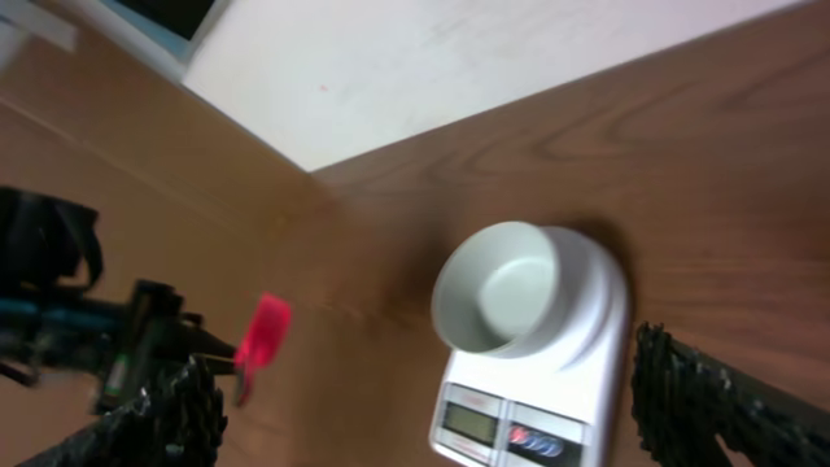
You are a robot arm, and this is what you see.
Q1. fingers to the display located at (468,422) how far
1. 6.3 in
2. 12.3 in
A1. 2. 12.3 in

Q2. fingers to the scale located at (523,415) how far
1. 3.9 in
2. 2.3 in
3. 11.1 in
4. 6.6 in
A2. 3. 11.1 in

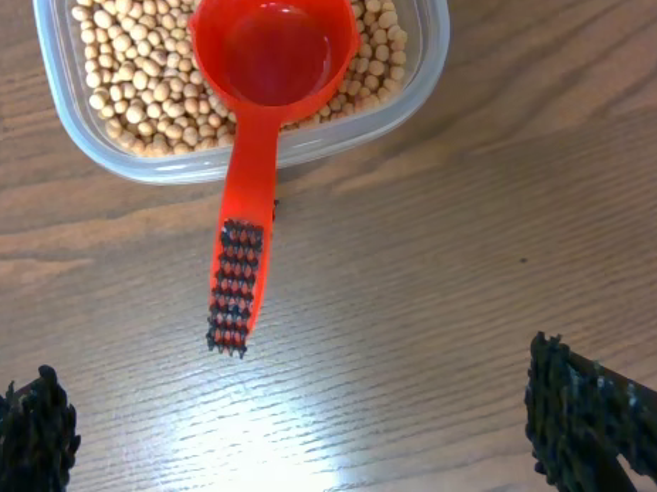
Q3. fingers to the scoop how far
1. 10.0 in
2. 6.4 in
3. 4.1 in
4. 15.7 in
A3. 2. 6.4 in

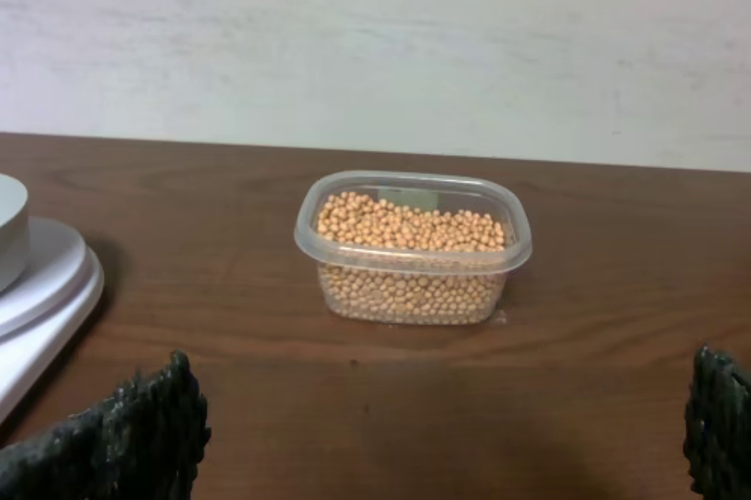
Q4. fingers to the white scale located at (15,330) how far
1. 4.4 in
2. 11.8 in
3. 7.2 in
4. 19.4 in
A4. 2. 11.8 in

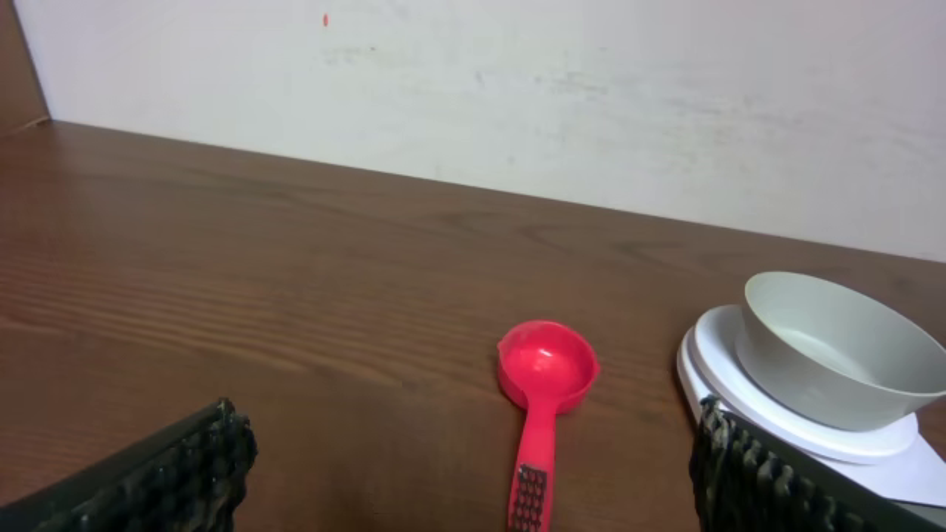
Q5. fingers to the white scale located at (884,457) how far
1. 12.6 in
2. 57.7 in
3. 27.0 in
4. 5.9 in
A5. 1. 12.6 in

